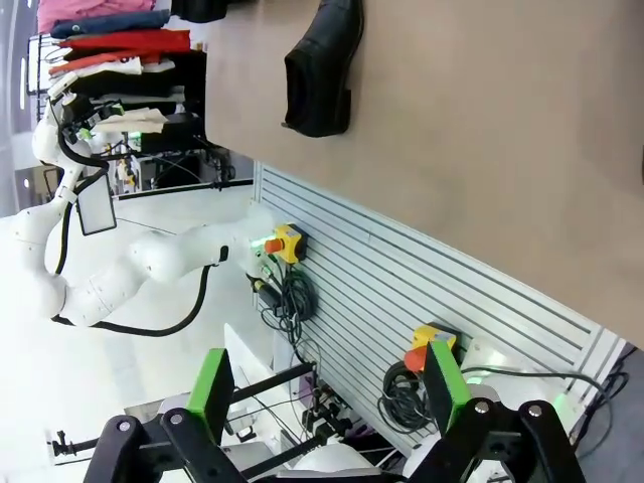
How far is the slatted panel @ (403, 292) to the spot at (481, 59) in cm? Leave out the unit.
47.9
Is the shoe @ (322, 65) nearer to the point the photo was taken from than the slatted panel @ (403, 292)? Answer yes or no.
yes
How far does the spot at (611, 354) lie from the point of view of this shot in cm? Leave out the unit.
39.7
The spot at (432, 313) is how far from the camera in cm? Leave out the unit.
67.1
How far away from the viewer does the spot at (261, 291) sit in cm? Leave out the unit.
117.8
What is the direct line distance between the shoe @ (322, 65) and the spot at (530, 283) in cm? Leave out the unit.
39.4
